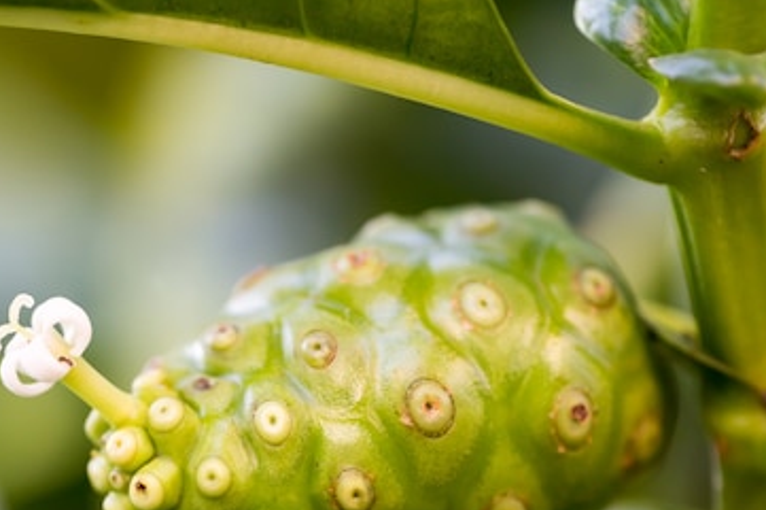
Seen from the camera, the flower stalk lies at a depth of 23.5 centimeters.
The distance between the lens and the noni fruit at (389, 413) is 23.4 centimeters.
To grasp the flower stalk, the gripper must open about 1.0 centimeters.
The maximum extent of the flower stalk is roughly 1.7 centimeters.
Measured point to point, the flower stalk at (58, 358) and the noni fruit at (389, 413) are 3.3 centimeters apart.
